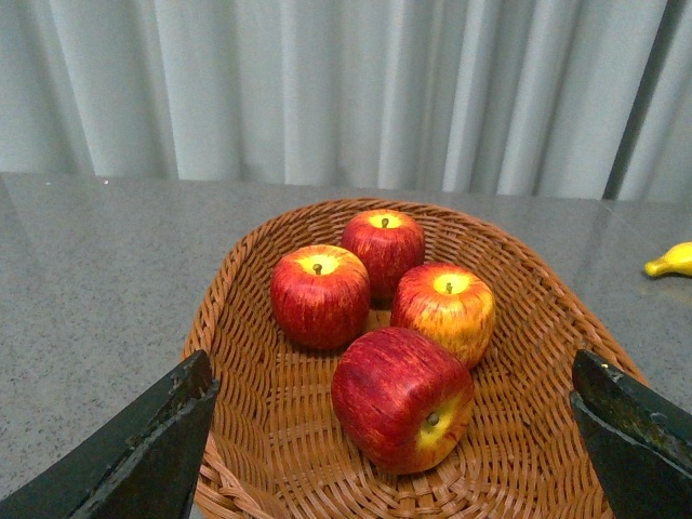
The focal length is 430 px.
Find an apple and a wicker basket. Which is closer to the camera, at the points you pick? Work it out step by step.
Apple: pixel (402, 391), depth ≈ 19.6 cm
Wicker basket: pixel (279, 458), depth ≈ 23.3 cm
Comparison: 19.6 < 23.3
Answer: apple
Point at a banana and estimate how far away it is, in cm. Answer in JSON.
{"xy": [676, 262], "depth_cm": 43.4}
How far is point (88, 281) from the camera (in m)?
0.41
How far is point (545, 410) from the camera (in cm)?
25.5
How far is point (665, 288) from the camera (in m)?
0.43
